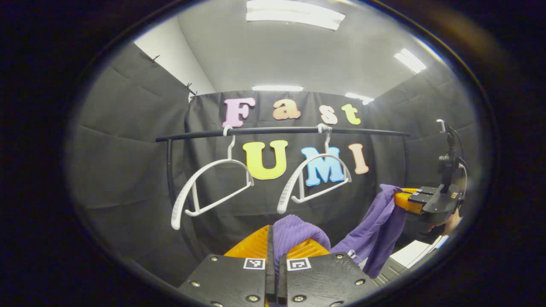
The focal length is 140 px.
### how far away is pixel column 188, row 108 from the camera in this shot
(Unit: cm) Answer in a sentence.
The range from the camera to pixel column 188, row 108 is 107.9 cm.

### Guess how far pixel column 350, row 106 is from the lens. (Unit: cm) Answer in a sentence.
The estimated depth of pixel column 350, row 106 from the camera is 110.8 cm.

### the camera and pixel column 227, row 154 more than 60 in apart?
No

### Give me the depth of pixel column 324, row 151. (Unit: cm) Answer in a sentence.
Pixel column 324, row 151 lies at roughly 97.7 cm from the camera.

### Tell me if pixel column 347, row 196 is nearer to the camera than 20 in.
No

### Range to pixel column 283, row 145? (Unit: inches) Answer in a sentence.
The range from the camera to pixel column 283, row 145 is 39.8 in.

